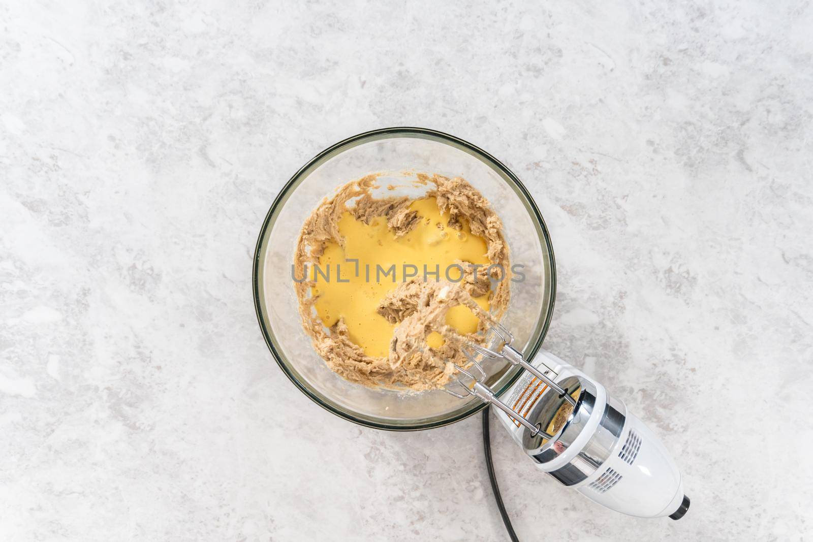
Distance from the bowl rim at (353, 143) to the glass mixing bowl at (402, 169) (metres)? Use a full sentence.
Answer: The glass mixing bowl at (402, 169) and the bowl rim at (353, 143) sit about 0.06m from each other.
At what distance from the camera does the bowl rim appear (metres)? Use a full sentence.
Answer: The range from the camera to the bowl rim is 0.52m.
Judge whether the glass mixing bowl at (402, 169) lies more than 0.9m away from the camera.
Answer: No.
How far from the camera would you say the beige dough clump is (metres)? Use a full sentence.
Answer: The photo places the beige dough clump at a depth of 0.54m.
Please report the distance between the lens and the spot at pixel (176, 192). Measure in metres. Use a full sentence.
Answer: The distance between the lens and the spot at pixel (176, 192) is 0.60m.
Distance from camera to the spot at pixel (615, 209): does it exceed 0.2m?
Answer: Yes.
